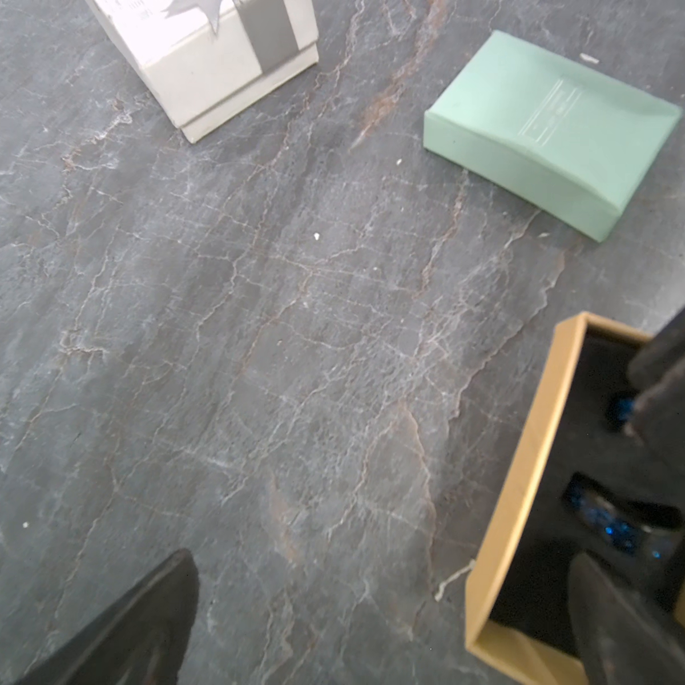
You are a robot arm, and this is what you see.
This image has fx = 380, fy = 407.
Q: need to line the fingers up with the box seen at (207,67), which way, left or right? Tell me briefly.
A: Pretty sure it's left.
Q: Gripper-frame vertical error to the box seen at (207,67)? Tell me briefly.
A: Roughly 11.2 cm up.
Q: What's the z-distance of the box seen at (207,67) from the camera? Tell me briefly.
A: Roughly 15.7 cm from the viewpoint.
